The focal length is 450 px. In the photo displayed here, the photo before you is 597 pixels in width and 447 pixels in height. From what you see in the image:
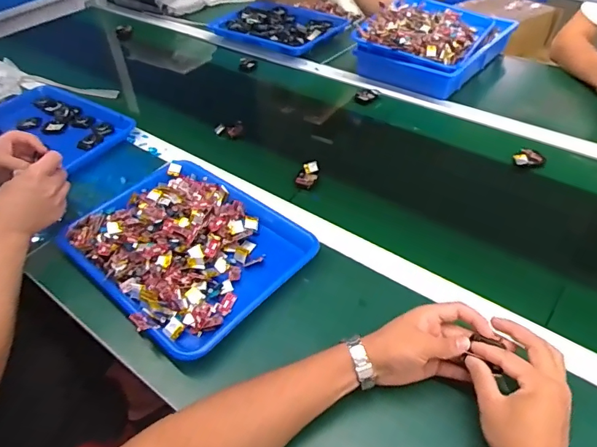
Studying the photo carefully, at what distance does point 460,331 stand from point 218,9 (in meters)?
1.276

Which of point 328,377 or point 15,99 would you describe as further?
point 15,99

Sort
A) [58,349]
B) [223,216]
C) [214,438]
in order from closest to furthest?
[214,438] → [223,216] → [58,349]

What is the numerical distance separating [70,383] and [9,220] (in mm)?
355

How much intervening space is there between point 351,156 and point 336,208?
65.3 cm

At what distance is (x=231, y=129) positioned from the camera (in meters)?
0.860

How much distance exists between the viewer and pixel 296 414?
1.482 feet

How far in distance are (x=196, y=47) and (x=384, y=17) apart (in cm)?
63.0

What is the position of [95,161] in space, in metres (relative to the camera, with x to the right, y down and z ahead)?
(-0.367, -0.112, 0.820)

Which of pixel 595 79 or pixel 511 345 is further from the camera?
pixel 595 79

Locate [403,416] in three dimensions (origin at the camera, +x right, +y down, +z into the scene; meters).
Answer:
(0.110, 0.203, 0.477)

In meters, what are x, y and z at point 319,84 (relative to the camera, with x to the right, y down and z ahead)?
(0.055, -0.369, 1.203)

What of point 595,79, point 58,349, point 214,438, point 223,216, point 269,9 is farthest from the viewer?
point 269,9

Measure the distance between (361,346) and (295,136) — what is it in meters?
1.103

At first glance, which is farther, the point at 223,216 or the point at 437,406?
the point at 223,216

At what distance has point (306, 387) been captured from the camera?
45.4 centimetres

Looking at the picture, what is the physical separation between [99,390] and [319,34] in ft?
2.980

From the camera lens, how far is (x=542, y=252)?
119.9 centimetres

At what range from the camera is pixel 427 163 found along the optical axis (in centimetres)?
126.3

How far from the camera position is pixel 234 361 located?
55.8 centimetres

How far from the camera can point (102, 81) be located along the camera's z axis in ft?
5.042

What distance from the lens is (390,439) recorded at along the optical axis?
463mm

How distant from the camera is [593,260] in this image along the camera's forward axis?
1136 millimetres
